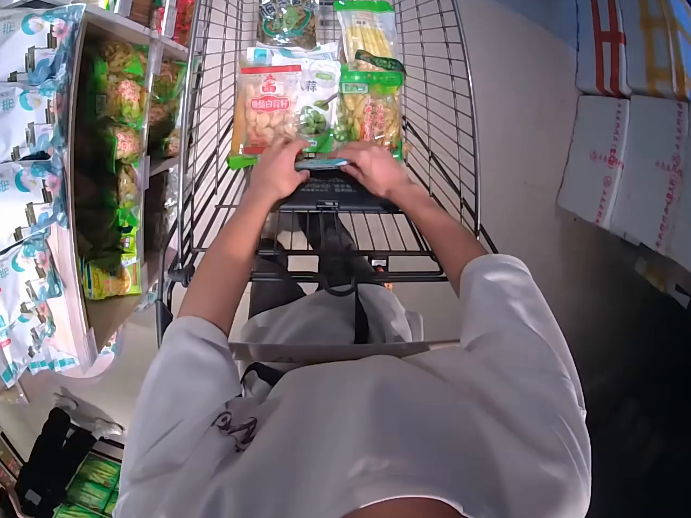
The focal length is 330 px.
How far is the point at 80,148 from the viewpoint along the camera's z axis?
576 millimetres

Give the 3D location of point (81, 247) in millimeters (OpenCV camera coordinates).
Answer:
(-726, -26, 704)

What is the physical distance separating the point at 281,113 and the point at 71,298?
0.608 meters

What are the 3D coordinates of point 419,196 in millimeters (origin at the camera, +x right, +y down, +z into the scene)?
(109, -90, 470)

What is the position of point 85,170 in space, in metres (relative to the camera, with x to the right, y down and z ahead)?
(-0.639, -0.224, 0.617)

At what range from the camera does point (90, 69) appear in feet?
1.675

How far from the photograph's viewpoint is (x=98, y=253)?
74.2cm

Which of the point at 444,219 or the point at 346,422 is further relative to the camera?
the point at 444,219

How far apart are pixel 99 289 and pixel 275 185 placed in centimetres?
72.3

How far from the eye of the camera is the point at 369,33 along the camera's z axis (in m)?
0.636

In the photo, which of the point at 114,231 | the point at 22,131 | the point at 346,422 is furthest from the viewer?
the point at 114,231

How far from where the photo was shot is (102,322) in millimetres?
771

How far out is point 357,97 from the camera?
25.43 inches

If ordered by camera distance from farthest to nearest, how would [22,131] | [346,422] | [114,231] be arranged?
[114,231], [22,131], [346,422]

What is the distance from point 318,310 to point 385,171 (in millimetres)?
259

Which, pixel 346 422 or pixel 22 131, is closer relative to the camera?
pixel 346 422

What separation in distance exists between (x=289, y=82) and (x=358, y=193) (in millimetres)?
265

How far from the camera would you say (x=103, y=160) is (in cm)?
64.5

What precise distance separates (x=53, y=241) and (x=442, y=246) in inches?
28.51

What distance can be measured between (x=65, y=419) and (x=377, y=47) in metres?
3.000

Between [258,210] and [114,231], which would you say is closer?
[258,210]

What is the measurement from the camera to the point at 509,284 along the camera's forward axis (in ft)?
1.121

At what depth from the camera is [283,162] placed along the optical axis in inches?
19.09
